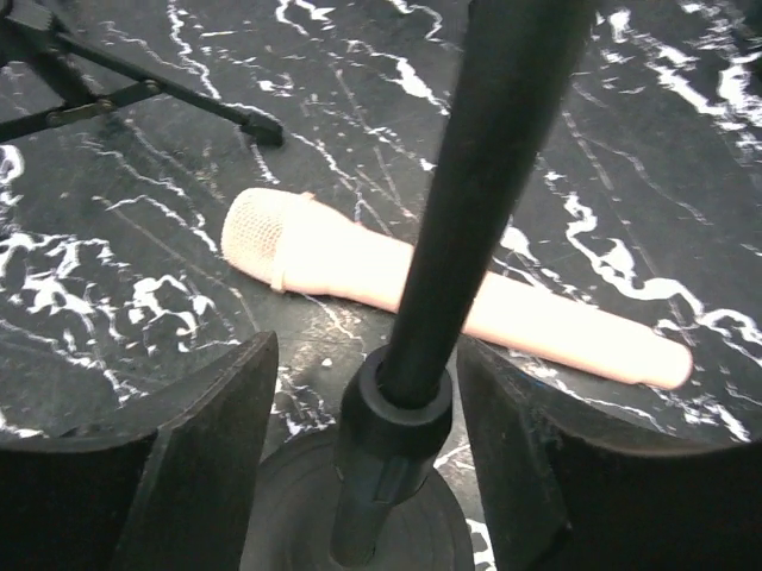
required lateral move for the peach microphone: left
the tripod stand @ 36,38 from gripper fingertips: 7 inches
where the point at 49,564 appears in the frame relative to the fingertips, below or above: below
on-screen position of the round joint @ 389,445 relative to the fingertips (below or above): below
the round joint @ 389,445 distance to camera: 4 inches
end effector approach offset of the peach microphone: 3 inches
